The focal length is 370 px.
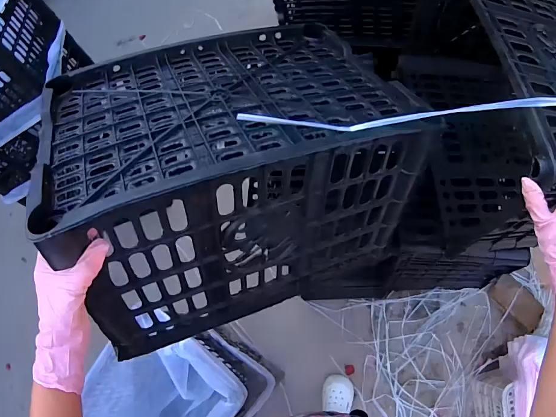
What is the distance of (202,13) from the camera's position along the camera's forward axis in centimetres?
193.9

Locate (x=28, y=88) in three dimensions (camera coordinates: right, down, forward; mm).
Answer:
(-642, -331, 762)

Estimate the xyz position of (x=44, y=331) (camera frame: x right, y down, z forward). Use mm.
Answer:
(-238, 114, 303)

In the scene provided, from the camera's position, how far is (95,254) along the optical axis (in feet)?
1.061

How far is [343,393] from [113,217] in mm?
1084

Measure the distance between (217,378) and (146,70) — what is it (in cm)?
61.2

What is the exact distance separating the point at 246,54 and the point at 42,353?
492 mm

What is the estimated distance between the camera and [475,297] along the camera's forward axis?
117.5 cm

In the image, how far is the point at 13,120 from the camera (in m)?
0.828

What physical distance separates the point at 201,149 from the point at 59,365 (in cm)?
26.4

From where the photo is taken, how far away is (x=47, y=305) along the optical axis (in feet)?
1.009

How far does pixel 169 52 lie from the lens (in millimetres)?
523

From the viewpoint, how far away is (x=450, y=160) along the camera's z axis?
0.675m

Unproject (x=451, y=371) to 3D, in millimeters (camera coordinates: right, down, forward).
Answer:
(606, 559, 1102)

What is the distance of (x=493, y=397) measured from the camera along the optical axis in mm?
899

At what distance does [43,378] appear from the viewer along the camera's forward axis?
11.21 inches
